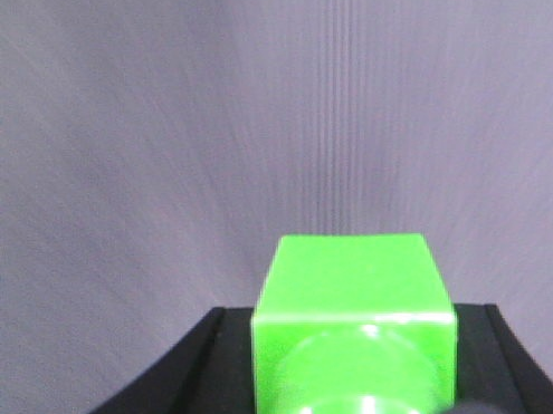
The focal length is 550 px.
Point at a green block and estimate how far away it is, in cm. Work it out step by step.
Pixel: (353, 325)
Edge pixels: (254, 356), (455, 356)
Apparent size = 455 - 254 = 201 px
Real size ≈ 3.2 cm
Depth = focal length · real size / apparent size = 550 · 3.2 / 201 = 8.8 cm
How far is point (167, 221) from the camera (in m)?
0.193
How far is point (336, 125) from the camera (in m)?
0.198
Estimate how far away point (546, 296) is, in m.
0.188
